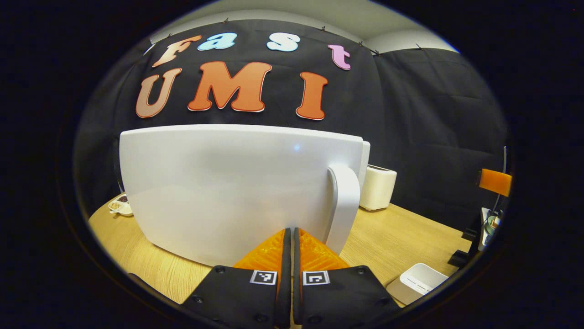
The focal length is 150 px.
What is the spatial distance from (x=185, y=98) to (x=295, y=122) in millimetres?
562

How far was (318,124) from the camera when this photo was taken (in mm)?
671

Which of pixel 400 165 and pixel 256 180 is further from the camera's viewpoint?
pixel 400 165

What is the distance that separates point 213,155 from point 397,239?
0.46 meters

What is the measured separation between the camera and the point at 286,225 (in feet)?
0.47

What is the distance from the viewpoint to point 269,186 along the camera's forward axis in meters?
0.14

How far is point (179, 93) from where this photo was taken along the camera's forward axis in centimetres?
45.8

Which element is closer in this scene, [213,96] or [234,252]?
[234,252]

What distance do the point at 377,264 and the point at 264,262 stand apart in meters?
0.28

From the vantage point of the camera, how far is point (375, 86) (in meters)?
0.66

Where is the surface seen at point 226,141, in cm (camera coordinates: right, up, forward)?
(-5.9, 2.6, 12.4)

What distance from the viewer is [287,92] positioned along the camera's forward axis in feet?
2.07

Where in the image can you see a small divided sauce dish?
(119,206)

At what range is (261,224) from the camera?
0.14m

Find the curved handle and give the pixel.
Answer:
(344,205)

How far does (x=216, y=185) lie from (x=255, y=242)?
0.276ft

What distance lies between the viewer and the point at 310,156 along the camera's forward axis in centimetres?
13.7

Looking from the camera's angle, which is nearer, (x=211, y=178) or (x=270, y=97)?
(x=211, y=178)

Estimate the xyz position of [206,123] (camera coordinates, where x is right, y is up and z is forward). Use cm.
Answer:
(-38.5, 22.0, 55.6)
